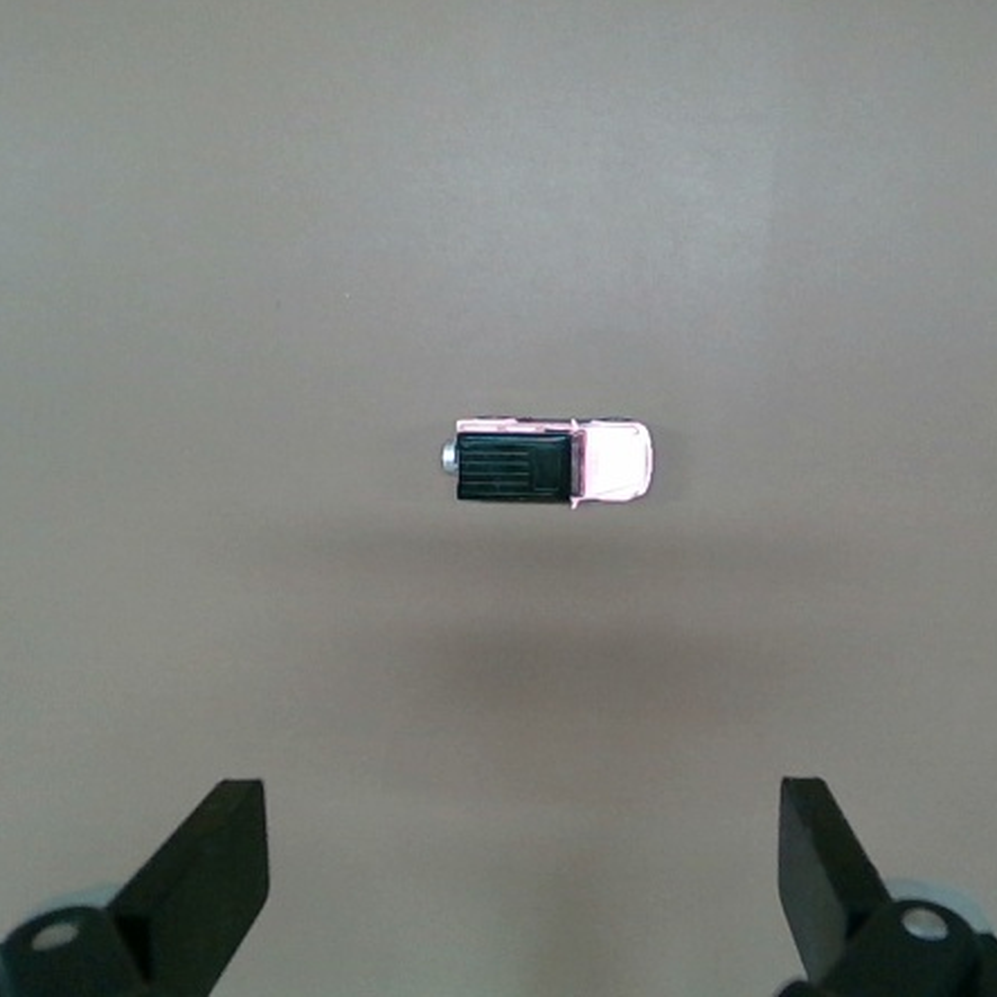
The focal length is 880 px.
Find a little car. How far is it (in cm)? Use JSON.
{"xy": [577, 462], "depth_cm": 54.2}
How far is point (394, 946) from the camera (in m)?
0.638
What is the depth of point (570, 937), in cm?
63.3
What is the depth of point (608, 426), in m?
0.555
